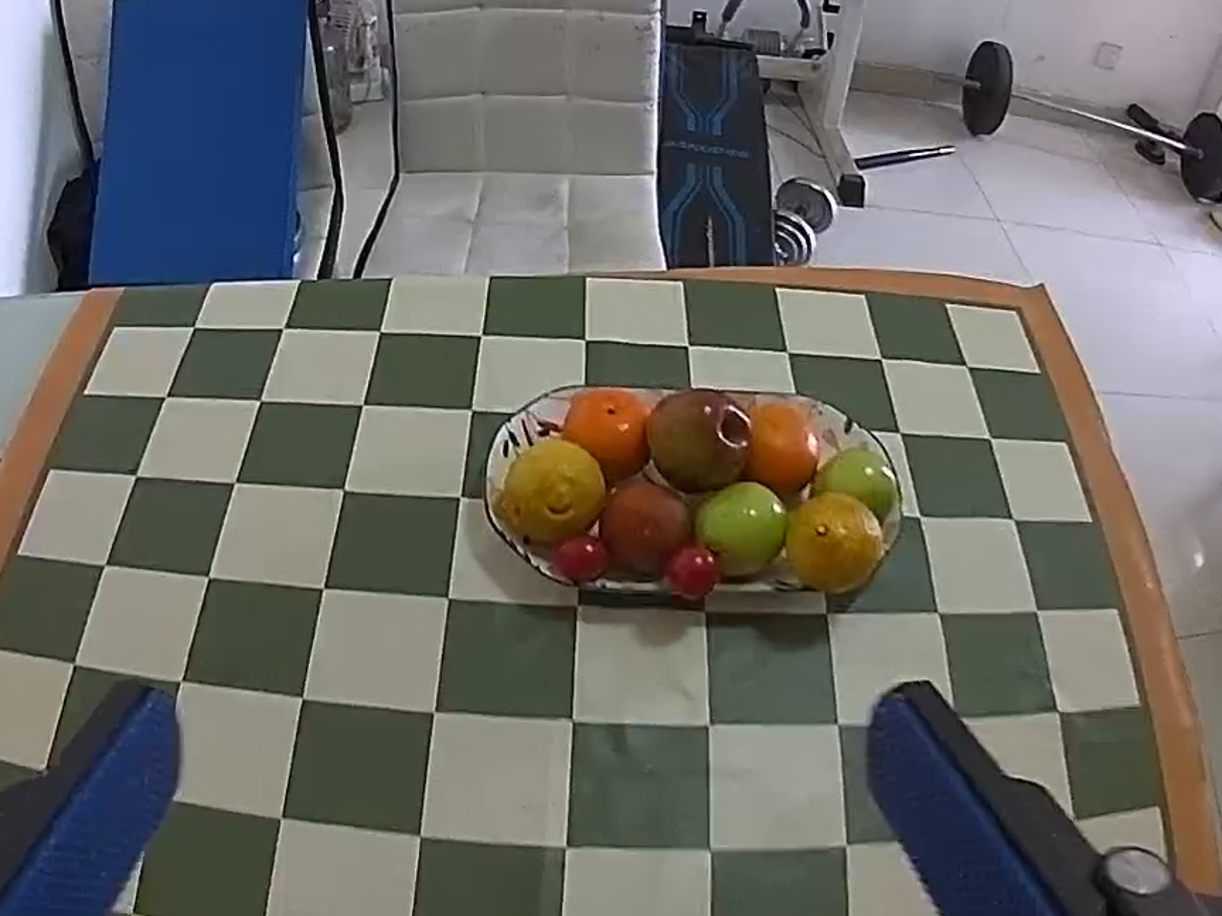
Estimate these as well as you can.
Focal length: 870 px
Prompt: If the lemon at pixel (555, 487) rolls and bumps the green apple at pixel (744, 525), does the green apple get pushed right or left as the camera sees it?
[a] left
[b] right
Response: [b]

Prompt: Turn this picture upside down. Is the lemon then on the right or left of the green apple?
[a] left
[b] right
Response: [b]

